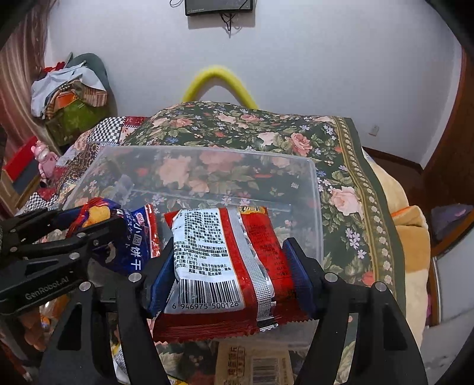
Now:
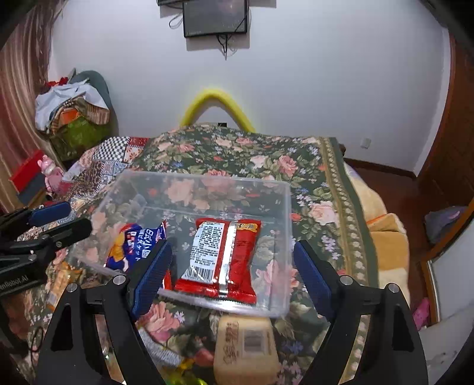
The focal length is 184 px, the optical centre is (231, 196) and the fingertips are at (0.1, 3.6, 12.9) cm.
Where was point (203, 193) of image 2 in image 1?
[201, 173]
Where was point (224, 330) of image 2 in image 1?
[226, 356]
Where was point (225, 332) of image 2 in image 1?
[227, 359]
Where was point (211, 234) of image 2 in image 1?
[202, 223]
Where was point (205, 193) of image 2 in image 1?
[204, 173]
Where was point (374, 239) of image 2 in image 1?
[400, 234]
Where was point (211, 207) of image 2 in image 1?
[210, 190]
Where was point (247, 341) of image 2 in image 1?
[257, 373]
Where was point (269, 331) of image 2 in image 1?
[285, 359]
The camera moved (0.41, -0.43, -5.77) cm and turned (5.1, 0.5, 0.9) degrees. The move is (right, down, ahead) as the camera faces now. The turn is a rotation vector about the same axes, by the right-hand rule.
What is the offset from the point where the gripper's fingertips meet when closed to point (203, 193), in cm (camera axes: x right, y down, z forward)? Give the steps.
Match in image 1: (201, 173)
Lens distortion: small
Corrected for the turn = (201, 173) rotated by (-5.1, -0.5, -0.9) degrees = (199, 190)
Shift in x = 199 − 203 = -4 px, too small to triangulate
Estimated depth ≈ 26.1 cm
Right of the camera = (x − centre x) × depth / focal length = (203 − 231) × 26.1 / 184 = -4.0 cm
Down from the camera = (y − centre y) × depth / focal length = (193 − 196) × 26.1 / 184 = -0.4 cm
Offset = (right, down, depth) − fingertips = (-4.0, -0.4, 26.1) − (0.1, 3.6, 12.9) = (-4.1, -4.0, 13.2) cm
Between the fingers? no
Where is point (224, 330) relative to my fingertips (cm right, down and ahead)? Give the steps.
Match in image 1: (226, 356)
Lens distortion: too large to triangulate
Estimated depth ≈ 14.0 cm
Right of the camera ≈ -0.7 cm
Down from the camera ≈ 12.6 cm
Offset = (right, down, depth) − fingertips = (-0.7, 12.6, 14.0) − (0.1, 3.6, 12.9) = (-0.8, 9.0, 1.1) cm
Between the fingers? no
